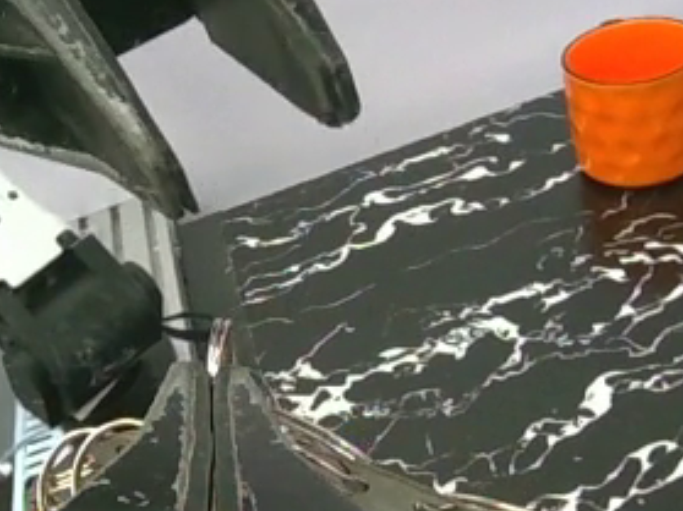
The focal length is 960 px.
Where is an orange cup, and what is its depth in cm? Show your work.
Location: (635, 72)
Edge pixels: (632, 20), (639, 187)
Size in pixels = sqrt((639 - 632)**2 + (187 - 20)**2) = 167 px
True size ~ 11.3 cm
Depth = focal length * true size / size in pixels = 960 * 11.3 / 167 = 65.0 cm
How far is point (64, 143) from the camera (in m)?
0.192
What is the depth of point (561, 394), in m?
0.526
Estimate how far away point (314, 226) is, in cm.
73.2
